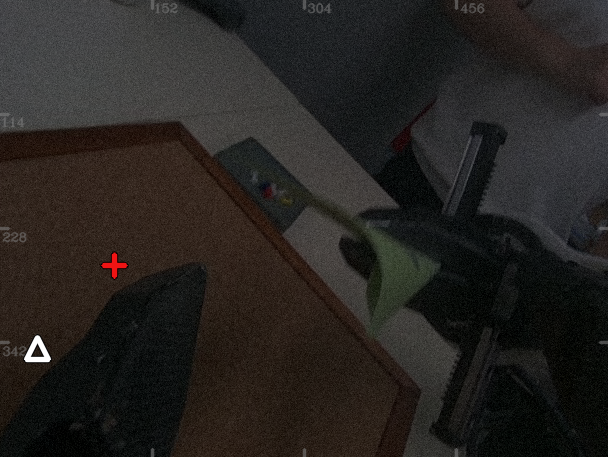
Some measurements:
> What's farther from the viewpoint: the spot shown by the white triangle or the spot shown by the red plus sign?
spot shown by the red plus sign
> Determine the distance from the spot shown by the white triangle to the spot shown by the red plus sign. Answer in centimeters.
6.2
